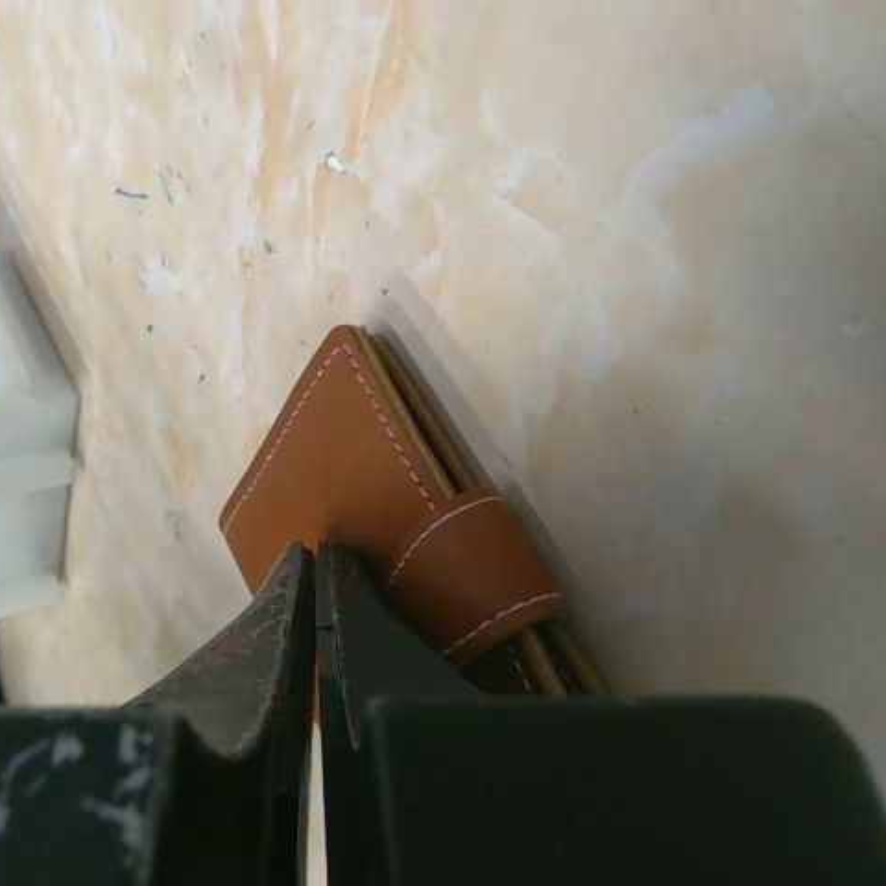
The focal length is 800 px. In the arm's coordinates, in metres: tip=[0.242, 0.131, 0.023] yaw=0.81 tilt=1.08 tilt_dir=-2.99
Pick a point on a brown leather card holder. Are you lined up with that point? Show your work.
Brown leather card holder: pixel (359, 478)
Going straight down, the gripper lands at: (397, 537)
Offset right in the picture ≈ 0.007 m (measured parallel to the ground, though from here the point appears left of the landing spot)
Offset up in the picture ≈ 0.018 m
Picture right, in the arm's axes = (cos(yaw), sin(yaw)) = (cos(0.81), sin(0.81)) = (0.689, 0.724)
Picture up, in the arm's axes = (-sin(yaw), cos(yaw)) = (-0.724, 0.689)
Move = offset right × picture right + offset up × picture up = 0.007 × (0.689, 0.724) + 0.018 × (-0.724, 0.689) = (-0.008, 0.017) m
New position = tip + move = (0.242, 0.131) + (-0.008, 0.017) = (0.234, 0.148) m
Distance to move = √((-0.008)² + 0.017²) = 0.019 m
Lined up (within 0.02 m)? 0.019 < 0.02, so yes
